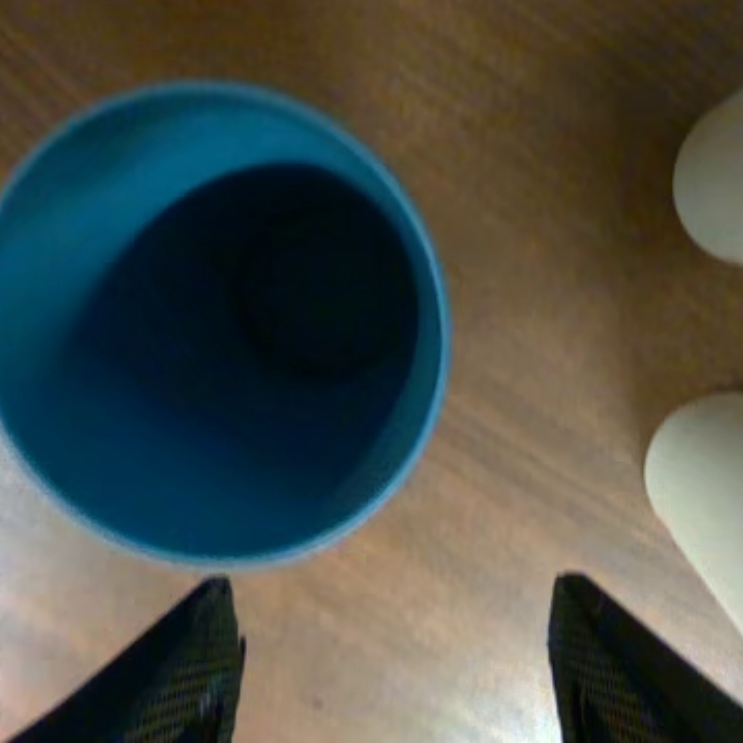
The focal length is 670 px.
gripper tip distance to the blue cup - 21.1 centimetres.
